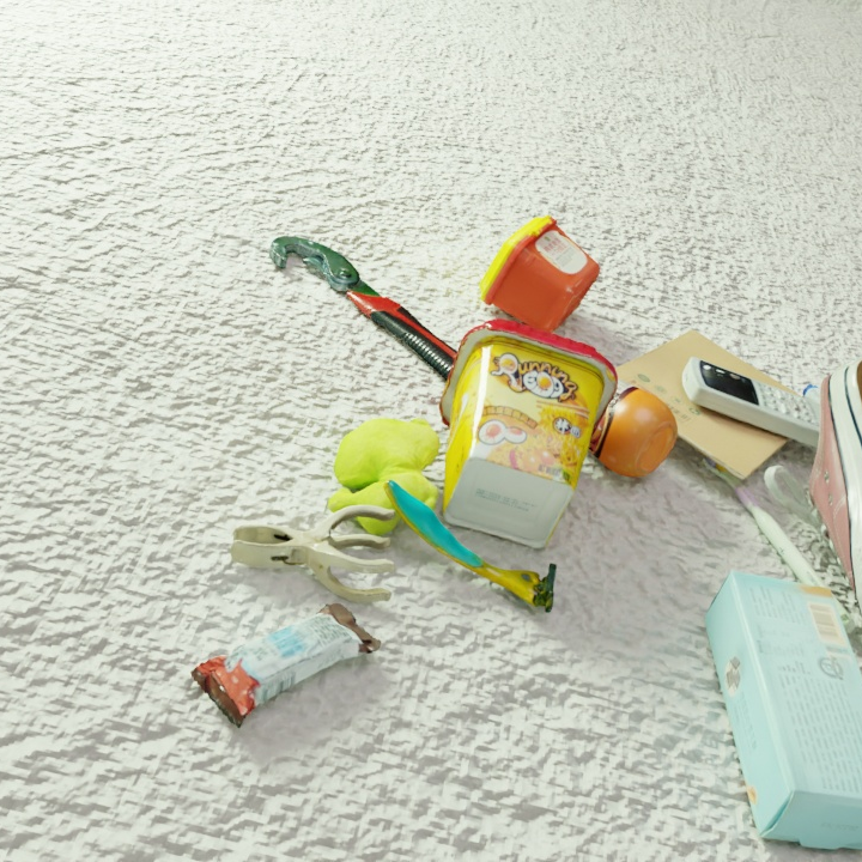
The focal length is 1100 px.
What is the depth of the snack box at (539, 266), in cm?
98.5
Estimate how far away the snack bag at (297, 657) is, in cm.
60.9
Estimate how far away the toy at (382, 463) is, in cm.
74.7
